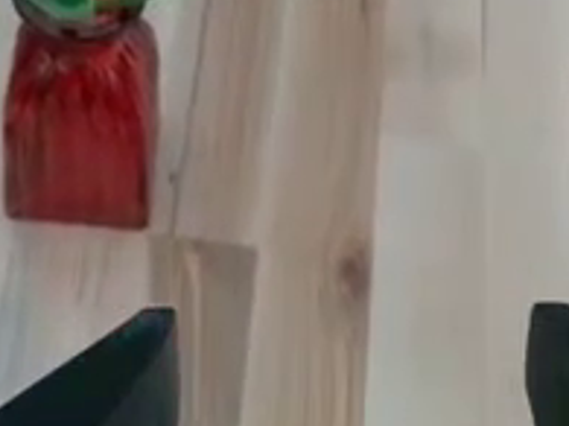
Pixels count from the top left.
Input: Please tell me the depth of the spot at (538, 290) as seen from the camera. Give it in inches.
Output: approx. 14.6 inches
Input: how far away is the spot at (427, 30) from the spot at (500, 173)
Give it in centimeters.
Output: approx. 7.3 centimeters
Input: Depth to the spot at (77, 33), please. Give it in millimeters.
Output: approx. 267 millimeters
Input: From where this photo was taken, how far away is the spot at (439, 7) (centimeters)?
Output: approx. 41.9 centimeters
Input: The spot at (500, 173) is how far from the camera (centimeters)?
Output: approx. 38.9 centimeters
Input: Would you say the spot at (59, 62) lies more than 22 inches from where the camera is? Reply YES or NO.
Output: NO
